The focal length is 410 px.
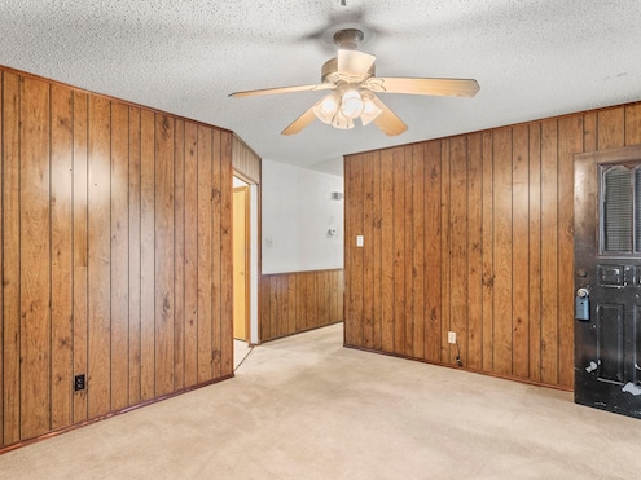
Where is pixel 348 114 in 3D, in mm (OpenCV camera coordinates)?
(137, -627, 2087)

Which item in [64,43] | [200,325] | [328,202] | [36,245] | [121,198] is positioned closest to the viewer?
[64,43]

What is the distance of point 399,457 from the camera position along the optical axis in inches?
96.6

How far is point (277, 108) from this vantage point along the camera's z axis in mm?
3214

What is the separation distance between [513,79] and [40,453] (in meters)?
3.80

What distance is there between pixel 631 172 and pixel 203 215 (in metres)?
3.37

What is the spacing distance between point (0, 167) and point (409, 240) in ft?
12.1

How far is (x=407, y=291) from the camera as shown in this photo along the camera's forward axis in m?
4.63

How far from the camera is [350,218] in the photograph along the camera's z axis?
5.11m

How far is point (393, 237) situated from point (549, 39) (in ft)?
8.77

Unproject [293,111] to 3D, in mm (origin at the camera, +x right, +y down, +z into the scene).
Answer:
(-224, -1023, 3309)

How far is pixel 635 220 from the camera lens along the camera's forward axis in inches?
126

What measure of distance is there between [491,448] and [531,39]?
2.37m

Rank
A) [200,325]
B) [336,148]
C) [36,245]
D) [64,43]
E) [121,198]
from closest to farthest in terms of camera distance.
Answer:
[64,43] < [36,245] < [121,198] < [200,325] < [336,148]

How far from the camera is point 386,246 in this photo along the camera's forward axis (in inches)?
188

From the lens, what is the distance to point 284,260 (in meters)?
5.55

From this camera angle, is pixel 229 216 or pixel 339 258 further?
pixel 339 258

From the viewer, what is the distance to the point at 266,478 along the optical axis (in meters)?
2.20

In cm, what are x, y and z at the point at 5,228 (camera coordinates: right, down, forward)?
(-193, -7, 241)

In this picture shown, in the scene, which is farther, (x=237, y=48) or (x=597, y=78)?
(x=597, y=78)

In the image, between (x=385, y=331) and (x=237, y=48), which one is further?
(x=385, y=331)

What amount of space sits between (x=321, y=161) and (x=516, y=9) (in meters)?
3.52

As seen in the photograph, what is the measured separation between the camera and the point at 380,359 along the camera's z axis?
4601 mm
